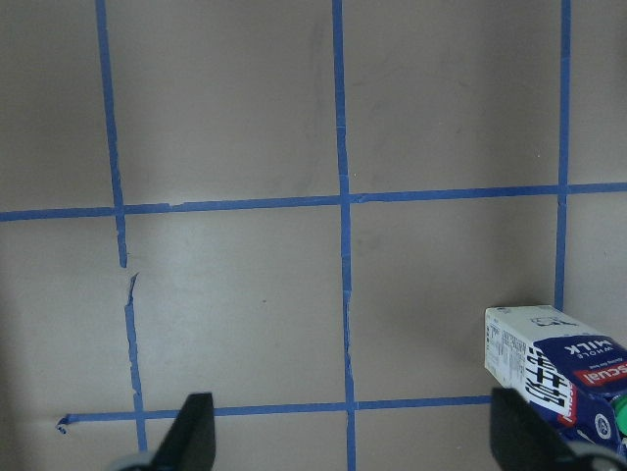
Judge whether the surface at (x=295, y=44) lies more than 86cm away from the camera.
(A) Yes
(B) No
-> (B)
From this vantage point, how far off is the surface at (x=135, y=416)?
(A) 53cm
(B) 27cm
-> (A)
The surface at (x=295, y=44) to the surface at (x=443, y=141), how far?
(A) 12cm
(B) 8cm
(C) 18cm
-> (C)
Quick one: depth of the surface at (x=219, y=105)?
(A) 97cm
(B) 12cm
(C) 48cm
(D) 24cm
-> (C)
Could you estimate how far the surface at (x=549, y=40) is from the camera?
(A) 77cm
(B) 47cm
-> (B)
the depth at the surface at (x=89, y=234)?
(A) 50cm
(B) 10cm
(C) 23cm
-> (A)
